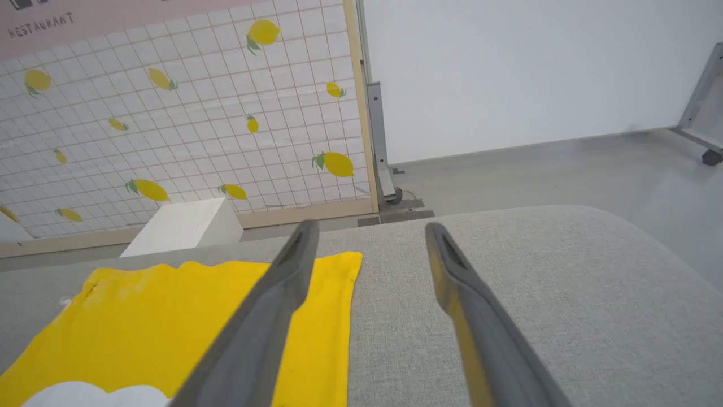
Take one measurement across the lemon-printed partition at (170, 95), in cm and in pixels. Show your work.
Physical span ≈ 49.5 cm
Edge pixels: (160, 23), (185, 200)
Apparent span = √((185 − 160)² + (200 − 23)²) = 179 px
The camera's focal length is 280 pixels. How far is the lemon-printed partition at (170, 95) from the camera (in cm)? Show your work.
Depth = focal length × physical span ÷ apparent span = 280 × 49.5 ÷ 179 = 77.4 cm
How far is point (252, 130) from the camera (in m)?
0.760
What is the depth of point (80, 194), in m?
0.855
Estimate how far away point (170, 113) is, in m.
0.720
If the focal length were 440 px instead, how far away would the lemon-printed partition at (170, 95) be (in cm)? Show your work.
Depth = focal length × physical span ÷ apparent span = 440 × 49.5 ÷ 179 = 121.7 cm
